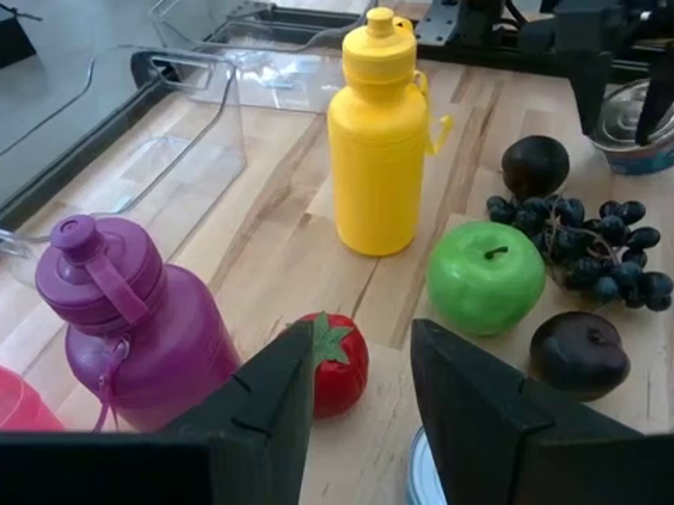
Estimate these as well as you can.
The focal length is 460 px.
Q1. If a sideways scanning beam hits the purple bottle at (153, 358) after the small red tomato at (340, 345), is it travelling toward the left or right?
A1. Left

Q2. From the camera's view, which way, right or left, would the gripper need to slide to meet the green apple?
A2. Right

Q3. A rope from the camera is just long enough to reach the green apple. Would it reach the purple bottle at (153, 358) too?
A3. Yes

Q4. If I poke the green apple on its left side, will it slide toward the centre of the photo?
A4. No

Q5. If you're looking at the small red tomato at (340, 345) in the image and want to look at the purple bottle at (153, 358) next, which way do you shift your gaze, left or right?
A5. Left

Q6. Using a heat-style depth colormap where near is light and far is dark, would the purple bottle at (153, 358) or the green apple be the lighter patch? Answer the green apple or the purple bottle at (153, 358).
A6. The purple bottle

